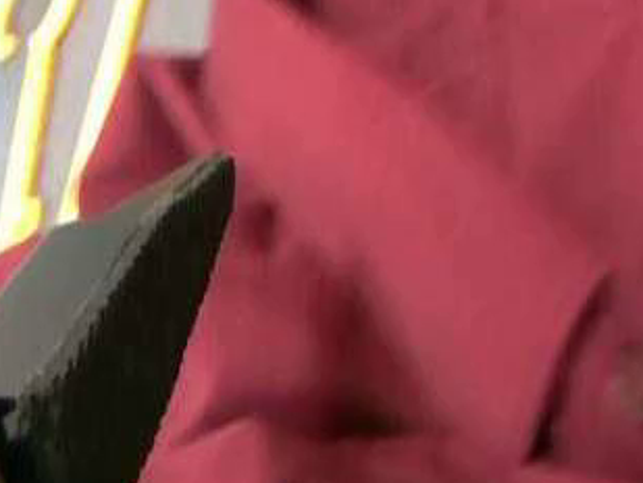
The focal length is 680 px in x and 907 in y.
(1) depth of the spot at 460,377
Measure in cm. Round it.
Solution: 17 cm
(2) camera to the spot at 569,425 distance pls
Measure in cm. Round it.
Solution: 16 cm
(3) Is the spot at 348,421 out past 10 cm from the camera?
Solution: yes
